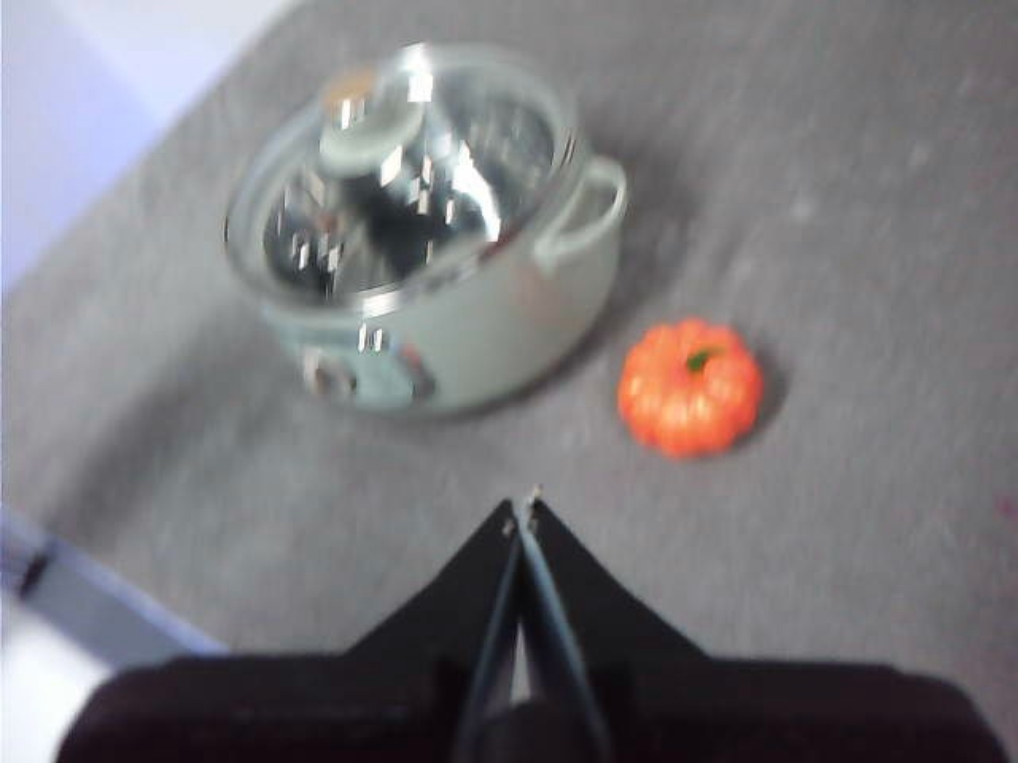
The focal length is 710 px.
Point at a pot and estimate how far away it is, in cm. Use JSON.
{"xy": [422, 229], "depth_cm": 56.6}
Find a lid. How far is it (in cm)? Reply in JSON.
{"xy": [320, 237], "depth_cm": 53.0}
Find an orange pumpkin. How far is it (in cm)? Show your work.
Position in the image: (691, 385)
Endpoints: (623, 368), (755, 409)
Size in pixels = sqrt((755 - 623)^2 + (409 - 368)^2) = 138 px
True size: about 7.8 cm
Distance = focal length * true size / size in pixels = 710 * 7.8 / 138 = 40.1 cm
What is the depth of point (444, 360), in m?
0.430
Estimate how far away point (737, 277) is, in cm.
49.6
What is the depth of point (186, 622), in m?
0.478
